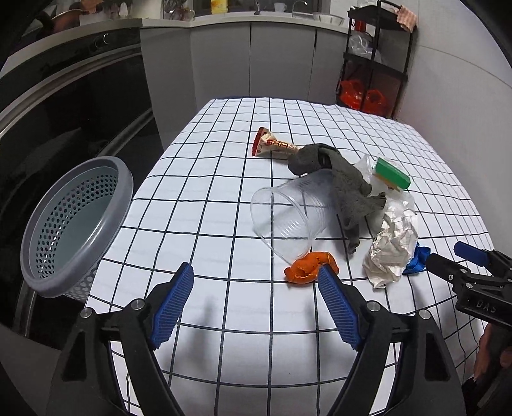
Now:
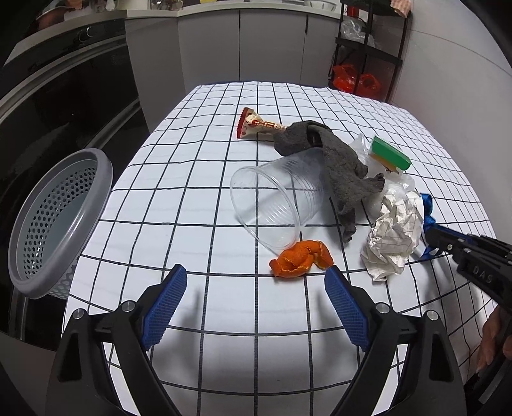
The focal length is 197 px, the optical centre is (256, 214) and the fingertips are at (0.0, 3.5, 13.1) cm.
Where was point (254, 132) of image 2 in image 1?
[269, 150]
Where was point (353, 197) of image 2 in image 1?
[357, 214]
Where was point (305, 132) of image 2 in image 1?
[316, 155]
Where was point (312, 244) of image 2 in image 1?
[321, 255]
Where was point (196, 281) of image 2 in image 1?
[217, 285]
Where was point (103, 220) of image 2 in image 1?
[125, 227]
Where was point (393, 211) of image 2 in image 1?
[391, 227]
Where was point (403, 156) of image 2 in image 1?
[404, 177]
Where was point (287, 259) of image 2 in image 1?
[300, 267]
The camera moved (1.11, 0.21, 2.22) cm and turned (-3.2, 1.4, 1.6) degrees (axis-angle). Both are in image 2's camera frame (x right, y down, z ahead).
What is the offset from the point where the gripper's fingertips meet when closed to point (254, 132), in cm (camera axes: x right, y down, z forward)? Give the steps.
Same point in image 1: (269, 150)
Lens distortion: small
Without the rotation = (269, 150) rotated by (3.2, -1.4, -1.6) degrees = (262, 137)
Disparity in x = 262 - 254 = 8 px, too small to triangulate
Depth by eye ≈ 25.4 cm
Right of the camera ≈ -0.2 cm
Down from the camera ≈ -11.3 cm
Offset = (right, down, depth) - fingertips = (-0.2, -11.3, 25.4) - (0.0, 3.5, 13.1) = (-0.2, -14.8, 12.3) cm
Would closing now pinch that exact spot? no
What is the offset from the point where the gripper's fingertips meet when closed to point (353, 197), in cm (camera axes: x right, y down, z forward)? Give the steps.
Same point in image 1: (357, 214)
Lens distortion: small
Without the rotation = (357, 214) rotated by (3.2, -1.4, -1.6) degrees = (351, 200)
Disparity in y = 200 - 197 = 3 px, too small to triangulate
Depth by eye ≈ 13.2 cm
Right of the camera ≈ 7.1 cm
Down from the camera ≈ -1.2 cm
Offset = (right, down, depth) - fingertips = (7.1, -1.2, 13.2) - (0.0, 3.5, 13.1) = (7.1, -4.7, 0.1) cm
Would closing now pinch that exact spot? no
